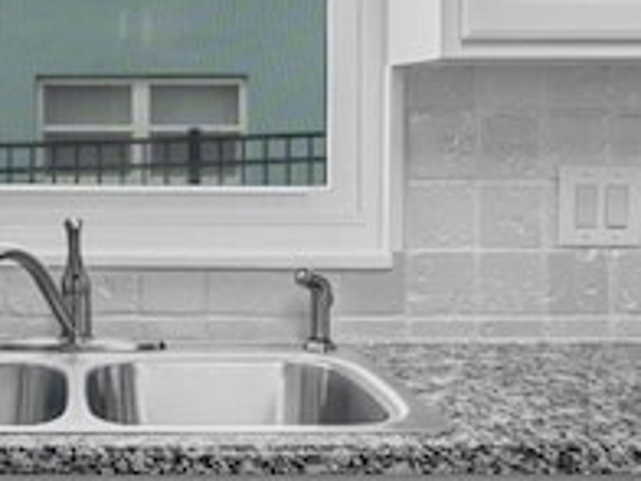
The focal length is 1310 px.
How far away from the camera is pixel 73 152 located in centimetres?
219

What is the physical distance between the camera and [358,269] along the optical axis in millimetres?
2199

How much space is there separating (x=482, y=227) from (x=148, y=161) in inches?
22.0

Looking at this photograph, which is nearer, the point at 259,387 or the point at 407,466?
the point at 407,466

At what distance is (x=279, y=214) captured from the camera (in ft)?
7.36

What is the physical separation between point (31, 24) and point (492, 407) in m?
0.99

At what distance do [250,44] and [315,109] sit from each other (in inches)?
6.2

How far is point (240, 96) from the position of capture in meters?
2.25

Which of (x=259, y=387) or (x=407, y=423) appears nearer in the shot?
(x=407, y=423)

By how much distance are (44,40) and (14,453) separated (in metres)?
0.92

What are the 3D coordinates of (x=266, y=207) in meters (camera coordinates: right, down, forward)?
(-0.09, -0.06, 2.24)

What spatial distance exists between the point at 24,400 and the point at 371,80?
0.78m

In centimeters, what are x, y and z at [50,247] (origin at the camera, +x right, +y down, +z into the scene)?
(-45, 1, 213)

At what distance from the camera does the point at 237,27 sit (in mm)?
2232

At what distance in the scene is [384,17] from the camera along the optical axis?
2199 millimetres

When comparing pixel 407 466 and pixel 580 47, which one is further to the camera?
pixel 580 47

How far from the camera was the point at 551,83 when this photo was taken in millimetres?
2226

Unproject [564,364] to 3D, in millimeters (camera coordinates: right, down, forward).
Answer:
(351, 180, 2063)

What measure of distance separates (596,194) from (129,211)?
2.51 ft

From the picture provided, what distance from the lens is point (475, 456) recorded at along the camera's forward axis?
1.57 metres

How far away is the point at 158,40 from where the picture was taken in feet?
7.23
